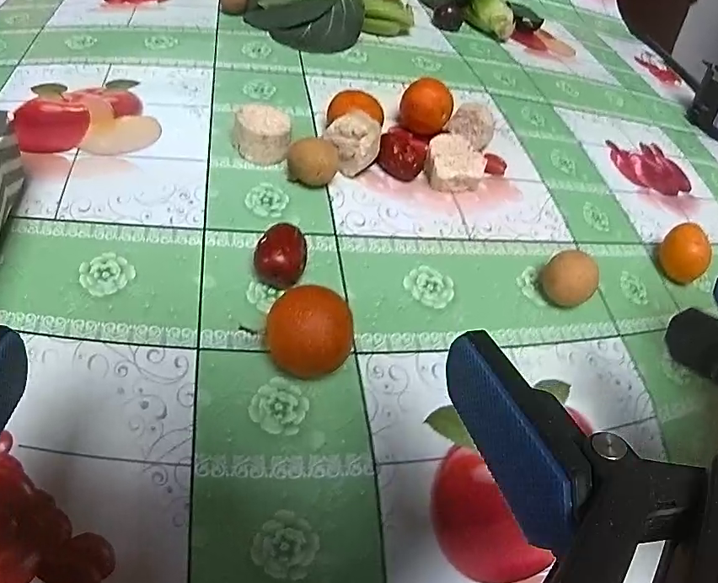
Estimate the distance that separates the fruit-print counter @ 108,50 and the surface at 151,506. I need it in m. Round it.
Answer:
~0.29 m
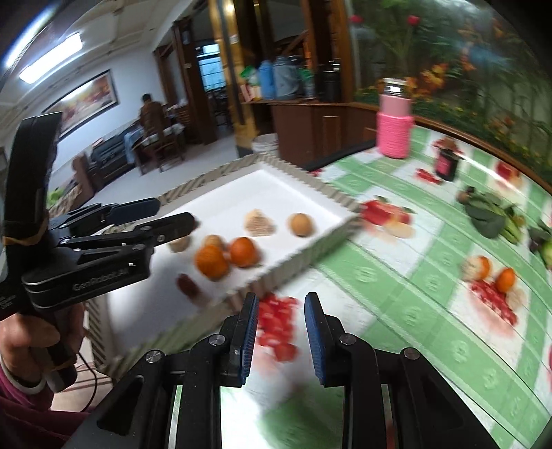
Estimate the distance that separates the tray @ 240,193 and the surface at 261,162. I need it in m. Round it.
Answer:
~0.08 m
